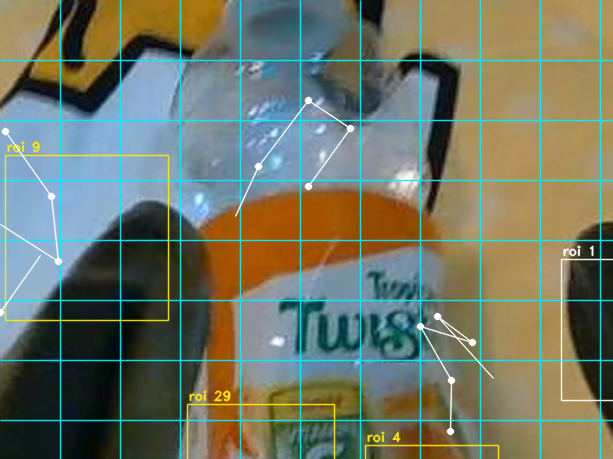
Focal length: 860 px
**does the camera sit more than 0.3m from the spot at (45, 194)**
No

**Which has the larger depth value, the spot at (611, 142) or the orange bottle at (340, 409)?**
The spot at (611, 142)

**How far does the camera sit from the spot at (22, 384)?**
~0.068m

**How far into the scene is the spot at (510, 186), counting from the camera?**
~0.186m

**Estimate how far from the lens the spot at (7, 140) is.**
~0.204m

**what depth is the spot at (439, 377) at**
~0.149m

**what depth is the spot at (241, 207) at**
~0.158m

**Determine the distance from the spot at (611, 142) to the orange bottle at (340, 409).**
~0.095m

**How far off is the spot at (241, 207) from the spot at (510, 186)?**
~0.063m

